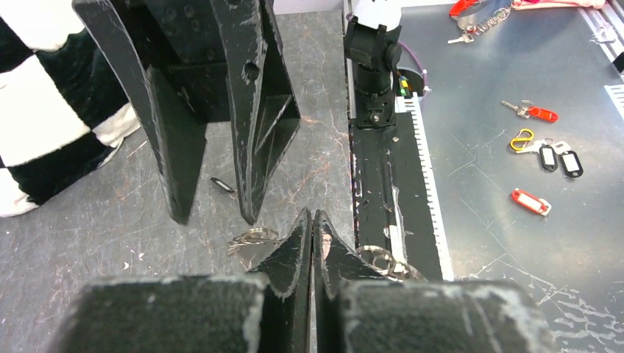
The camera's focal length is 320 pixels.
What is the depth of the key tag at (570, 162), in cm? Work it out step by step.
Physical size ≈ 4.5 cm
Opposite edges: (567, 150), (575, 177)
Apparent size = √((575 − 567)² + (177 − 150)²) = 28 px
Distance from the camera = focal length × physical size ÷ apparent size = 320 × 4.5 ÷ 28 = 51.4 cm
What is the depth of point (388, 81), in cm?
57.8
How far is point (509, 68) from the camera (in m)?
0.616
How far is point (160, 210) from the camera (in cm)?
52.4
